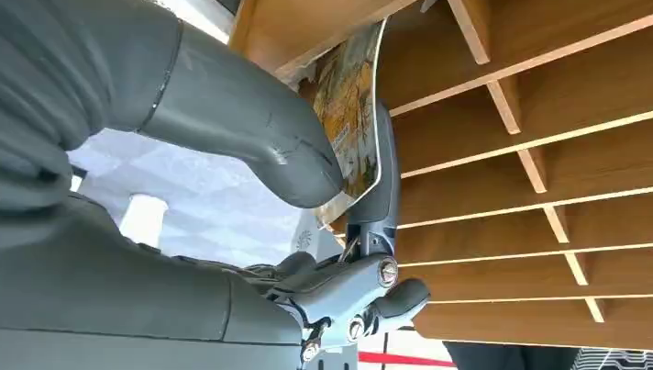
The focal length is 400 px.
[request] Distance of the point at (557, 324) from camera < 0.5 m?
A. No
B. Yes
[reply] B
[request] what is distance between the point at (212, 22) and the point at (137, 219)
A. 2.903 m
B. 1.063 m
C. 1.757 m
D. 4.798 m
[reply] A
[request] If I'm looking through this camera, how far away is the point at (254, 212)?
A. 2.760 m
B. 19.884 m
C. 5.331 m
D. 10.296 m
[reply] A
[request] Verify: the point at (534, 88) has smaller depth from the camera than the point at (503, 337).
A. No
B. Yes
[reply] B
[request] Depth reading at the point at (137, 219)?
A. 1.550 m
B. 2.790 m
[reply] B
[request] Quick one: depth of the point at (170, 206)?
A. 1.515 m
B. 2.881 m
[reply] B
